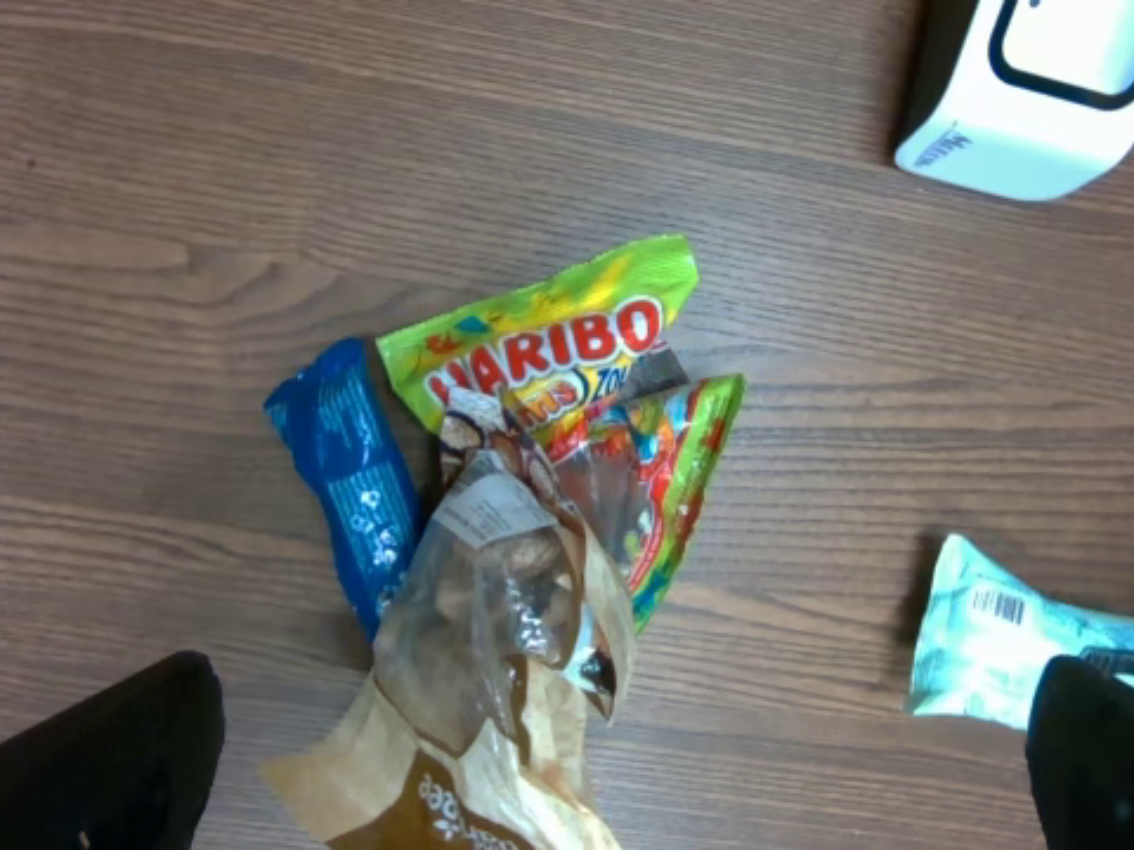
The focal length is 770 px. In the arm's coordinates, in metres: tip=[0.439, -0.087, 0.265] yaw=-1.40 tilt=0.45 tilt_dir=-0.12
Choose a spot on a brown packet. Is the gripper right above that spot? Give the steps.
Brown packet: at (447, 768)
Where the gripper would land: (540, 501)
Gap right in the picture ≈ -0.033 m
Gap up in the picture ≈ -0.093 m
Picture right, in the arm's axes = (cos(yaw), sin(yaw)) = (cos(-1.40), sin(-1.40)) = (0.170, -0.985)
Picture up, in the arm's axes = (-sin(yaw), cos(yaw)) = (0.985, 0.170)
Move = gap right × picture right + gap up × picture up = -0.033 × (0.170, -0.985) + (-0.093) × (0.985, 0.170) = (-0.097, 0.017) m
New position = tip + move = (0.439, -0.087) + (-0.097, 0.017) = (0.342, -0.070) m
Length of the move = √((-0.097)² + 0.017²) = 0.098 m
Lined up (within 0.02 m)? 0.098 ≥ 0.02, so no
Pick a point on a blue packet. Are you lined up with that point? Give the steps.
Blue packet: at (324, 414)
Where the gripper would land: (540, 501)
Gap right in the picture ≈ -0.084 m
Gap up in the picture ≈ 0.032 m
Picture right, in the arm's axes = (cos(yaw), sin(yaw)) = (cos(-1.40), sin(-1.40)) = (0.170, -0.985)
Picture up, in the arm's axes = (-sin(yaw), cos(yaw)) = (0.985, 0.170)
Move = gap right × picture right + gap up × picture up = -0.084 × (0.170, -0.985) + 0.032 × (0.985, 0.170) = (0.017, 0.088) m
New position = tip + move = (0.439, -0.087) + (0.017, 0.088) = (0.456, 0.001) m
Length of the move = √(0.017² + 0.088²) = 0.090 m
Lined up (within 0.02 m)? 0.090 ≥ 0.02, so no
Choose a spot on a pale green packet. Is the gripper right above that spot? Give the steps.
Pale green packet: at (998, 629)
Where the gripper would land: (540, 501)
Gap right in the picture ≈ 0.220 m
Gap up in the picture ≈ -0.069 m
Picture right, in the arm's axes = (cos(yaw), sin(yaw)) = (cos(-1.40), sin(-1.40)) = (0.170, -0.985)
Picture up, in the arm's axes = (-sin(yaw), cos(yaw)) = (0.985, 0.170)
Move = gap right × picture right + gap up × picture up = 0.220 × (0.170, -0.985) + (-0.069) × (0.985, 0.170) = (-0.031, -0.228) m
New position = tip + move = (0.439, -0.087) + (-0.031, -0.228) = (0.408, -0.315) m
Length of the move = √((-0.031)² + (-0.228)²) = 0.230 m
Lined up (within 0.02 m)? 0.230 ≥ 0.02, so no
